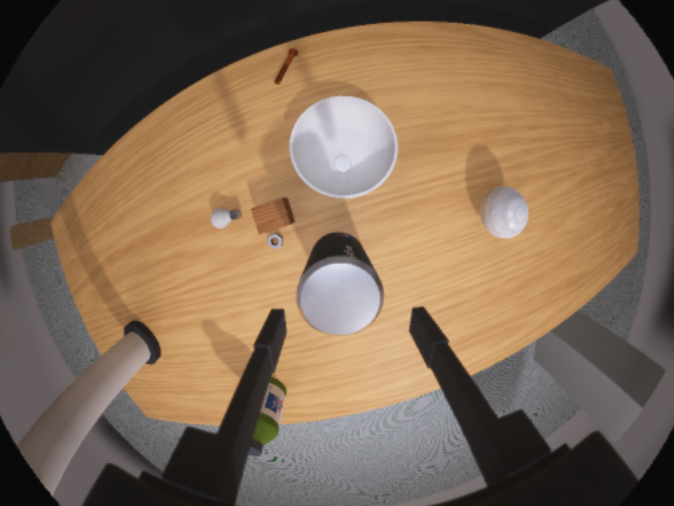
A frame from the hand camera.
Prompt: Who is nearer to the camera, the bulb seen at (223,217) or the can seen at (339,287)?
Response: the can

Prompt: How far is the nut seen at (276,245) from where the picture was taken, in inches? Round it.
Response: approximately 11 inches

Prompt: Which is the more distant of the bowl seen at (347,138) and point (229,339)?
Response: point (229,339)

